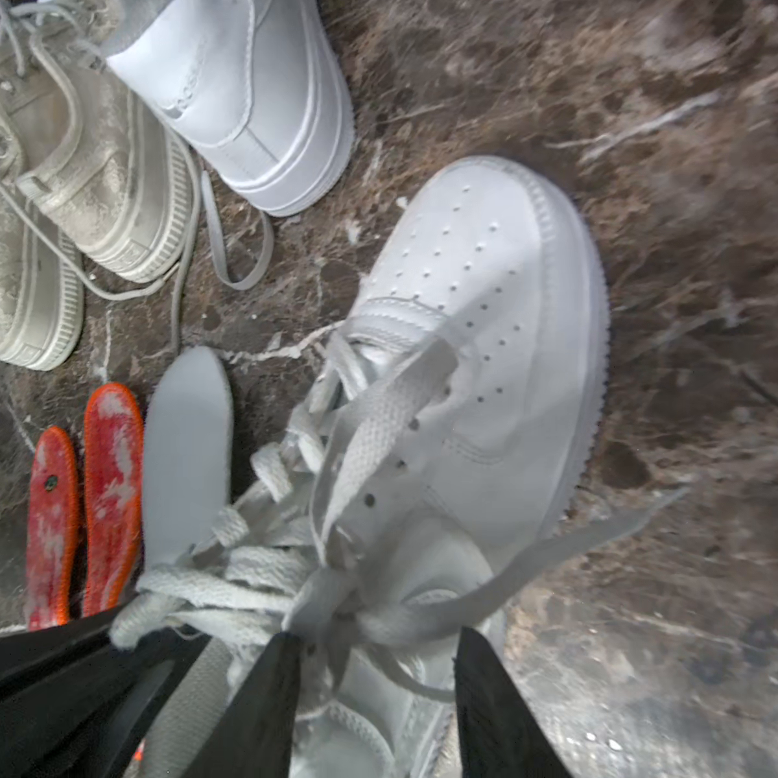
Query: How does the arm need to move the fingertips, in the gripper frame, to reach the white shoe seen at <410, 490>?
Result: 0.011 m to the right; 0.005 m up; 0.045 m forward.
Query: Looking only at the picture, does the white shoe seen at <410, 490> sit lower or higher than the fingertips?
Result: Higher.
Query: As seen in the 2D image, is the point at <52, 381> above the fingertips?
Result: Yes.
